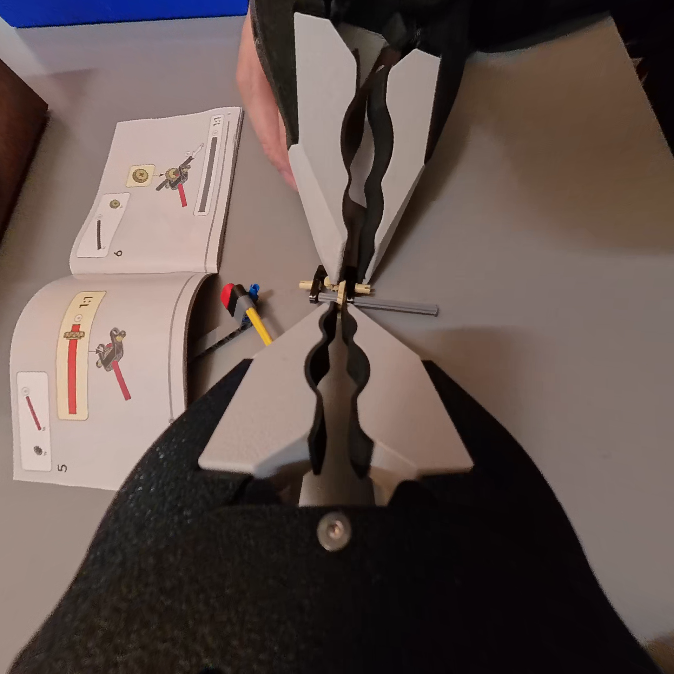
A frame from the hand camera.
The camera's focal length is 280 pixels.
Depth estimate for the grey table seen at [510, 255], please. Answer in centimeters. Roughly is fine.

About 16 cm from the camera.

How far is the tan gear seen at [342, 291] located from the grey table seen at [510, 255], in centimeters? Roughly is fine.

About 10 cm, straight-line.

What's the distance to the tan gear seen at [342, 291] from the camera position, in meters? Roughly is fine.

Somewhere near 0.16 m.

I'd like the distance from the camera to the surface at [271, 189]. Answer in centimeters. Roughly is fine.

Around 19 cm.

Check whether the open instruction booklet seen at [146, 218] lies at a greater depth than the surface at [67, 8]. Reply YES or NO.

NO

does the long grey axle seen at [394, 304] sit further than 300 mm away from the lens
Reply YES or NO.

NO

